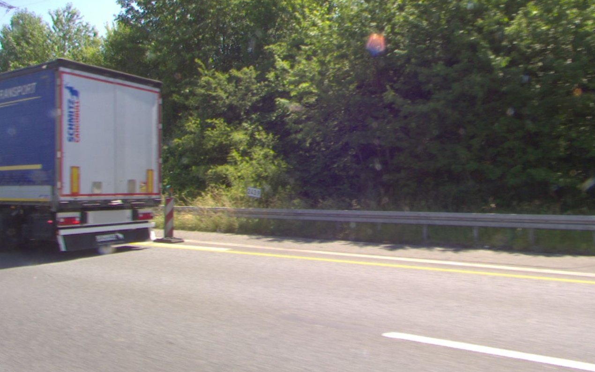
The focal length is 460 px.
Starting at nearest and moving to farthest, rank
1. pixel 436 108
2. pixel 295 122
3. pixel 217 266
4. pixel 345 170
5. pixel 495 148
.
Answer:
1. pixel 217 266
2. pixel 436 108
3. pixel 495 148
4. pixel 345 170
5. pixel 295 122

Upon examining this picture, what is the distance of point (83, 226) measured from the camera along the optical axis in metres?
10.0

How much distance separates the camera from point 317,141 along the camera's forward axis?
59.5 feet

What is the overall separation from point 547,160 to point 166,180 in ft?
36.4

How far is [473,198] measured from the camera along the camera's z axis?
1440 centimetres

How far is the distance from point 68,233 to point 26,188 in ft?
5.79

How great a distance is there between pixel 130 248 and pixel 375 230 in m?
6.37

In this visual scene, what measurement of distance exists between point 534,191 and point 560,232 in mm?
3661

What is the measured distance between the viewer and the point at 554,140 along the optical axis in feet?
41.5

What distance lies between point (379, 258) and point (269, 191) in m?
8.90

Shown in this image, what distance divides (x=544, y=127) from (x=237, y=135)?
11.4m

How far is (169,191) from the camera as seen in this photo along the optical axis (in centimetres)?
1159

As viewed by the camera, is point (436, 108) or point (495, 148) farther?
point (495, 148)

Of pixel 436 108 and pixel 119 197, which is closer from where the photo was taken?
pixel 119 197

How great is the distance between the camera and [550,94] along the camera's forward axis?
39.5ft

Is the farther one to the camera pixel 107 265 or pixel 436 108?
pixel 436 108

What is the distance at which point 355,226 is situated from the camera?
43.6 ft

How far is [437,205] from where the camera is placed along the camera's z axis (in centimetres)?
1564

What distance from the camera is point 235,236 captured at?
1423 cm

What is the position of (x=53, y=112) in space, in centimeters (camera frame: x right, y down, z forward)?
(-504, -146, 1002)

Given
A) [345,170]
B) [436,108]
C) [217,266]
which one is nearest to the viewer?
[217,266]

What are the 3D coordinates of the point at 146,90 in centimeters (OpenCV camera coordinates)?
(-348, -215, 1105)

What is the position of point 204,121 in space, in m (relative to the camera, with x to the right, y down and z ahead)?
(-4.09, -2.78, 20.95)
